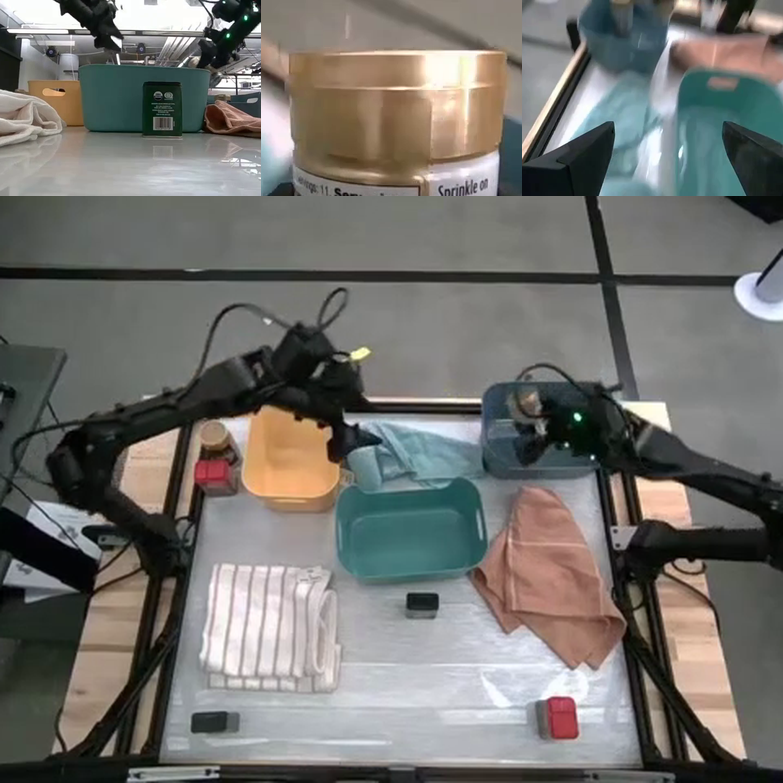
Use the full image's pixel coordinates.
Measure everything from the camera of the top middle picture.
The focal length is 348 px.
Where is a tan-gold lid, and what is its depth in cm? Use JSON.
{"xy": [397, 104], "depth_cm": 7.5}
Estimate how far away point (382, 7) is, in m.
1.91
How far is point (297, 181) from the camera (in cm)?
9.0
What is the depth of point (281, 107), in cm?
37.4
